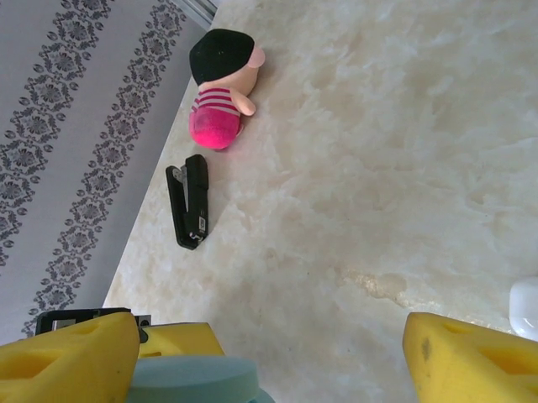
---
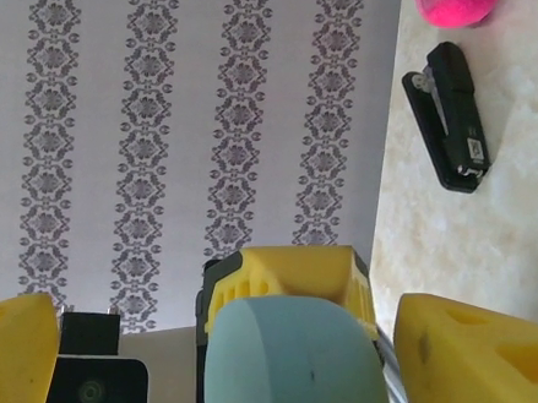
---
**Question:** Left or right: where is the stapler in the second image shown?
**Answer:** right

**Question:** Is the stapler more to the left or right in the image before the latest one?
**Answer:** left

